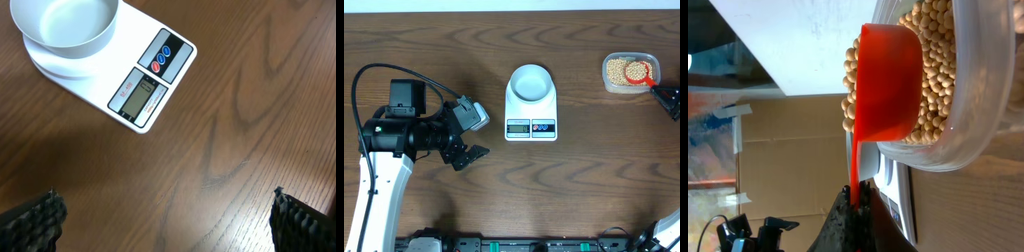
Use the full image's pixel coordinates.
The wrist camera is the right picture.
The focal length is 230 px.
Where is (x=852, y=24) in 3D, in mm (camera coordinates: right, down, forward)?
(-8, -256, 586)

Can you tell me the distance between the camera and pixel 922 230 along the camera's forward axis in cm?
31.3

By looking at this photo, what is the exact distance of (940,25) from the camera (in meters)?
0.150

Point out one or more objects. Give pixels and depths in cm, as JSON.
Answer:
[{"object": "scoop", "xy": [886, 81], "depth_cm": 9.9}, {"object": "beans", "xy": [939, 59], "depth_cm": 16.2}]

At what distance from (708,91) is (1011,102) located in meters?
1.388

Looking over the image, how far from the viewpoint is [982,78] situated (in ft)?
0.213

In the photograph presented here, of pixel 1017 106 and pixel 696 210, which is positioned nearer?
pixel 1017 106

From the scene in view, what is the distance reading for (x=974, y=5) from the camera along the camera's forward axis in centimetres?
6.4

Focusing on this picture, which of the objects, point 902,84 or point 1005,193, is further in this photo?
point 1005,193

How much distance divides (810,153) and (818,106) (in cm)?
25.2

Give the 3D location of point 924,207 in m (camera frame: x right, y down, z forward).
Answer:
(0.088, 0.105, 0.305)

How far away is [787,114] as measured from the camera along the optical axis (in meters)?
1.211

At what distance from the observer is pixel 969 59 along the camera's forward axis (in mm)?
66

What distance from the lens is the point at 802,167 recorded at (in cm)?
118.4

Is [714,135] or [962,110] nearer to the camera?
[962,110]

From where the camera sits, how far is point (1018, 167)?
0.144m

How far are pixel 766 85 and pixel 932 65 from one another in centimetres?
118.4

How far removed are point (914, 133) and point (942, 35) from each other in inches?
2.69
